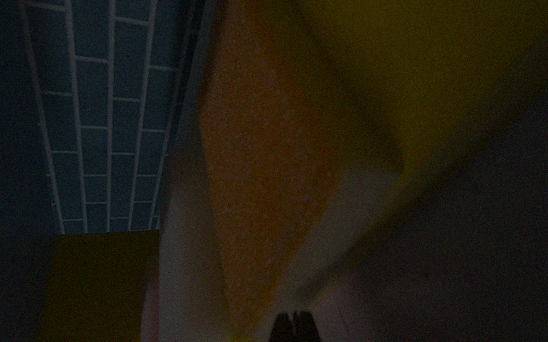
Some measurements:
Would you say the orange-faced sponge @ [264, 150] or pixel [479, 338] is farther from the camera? the orange-faced sponge @ [264, 150]
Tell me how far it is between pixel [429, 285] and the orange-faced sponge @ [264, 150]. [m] 0.051 meters
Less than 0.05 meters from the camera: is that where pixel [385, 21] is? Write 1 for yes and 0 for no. 0
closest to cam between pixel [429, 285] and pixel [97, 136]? pixel [429, 285]
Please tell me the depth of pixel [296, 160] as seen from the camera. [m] 0.081 meters
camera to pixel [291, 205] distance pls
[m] 0.085 meters
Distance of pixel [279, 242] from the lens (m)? 0.090 meters
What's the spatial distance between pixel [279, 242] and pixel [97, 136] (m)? 0.531 meters
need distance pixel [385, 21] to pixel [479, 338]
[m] 0.066 meters
